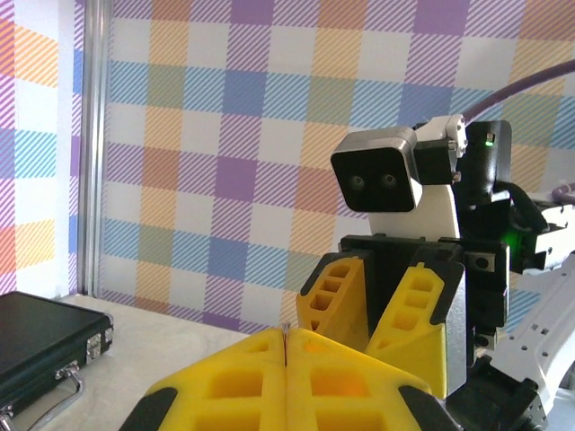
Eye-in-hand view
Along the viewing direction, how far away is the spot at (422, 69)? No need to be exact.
Around 64 centimetres.
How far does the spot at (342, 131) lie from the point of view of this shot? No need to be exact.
Around 68 centimetres.
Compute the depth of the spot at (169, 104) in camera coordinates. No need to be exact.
Around 75 centimetres.
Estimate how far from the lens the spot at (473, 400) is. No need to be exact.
Around 36 centimetres.
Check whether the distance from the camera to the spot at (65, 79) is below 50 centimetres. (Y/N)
N.
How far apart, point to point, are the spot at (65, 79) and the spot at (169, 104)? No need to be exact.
Around 21 centimetres.
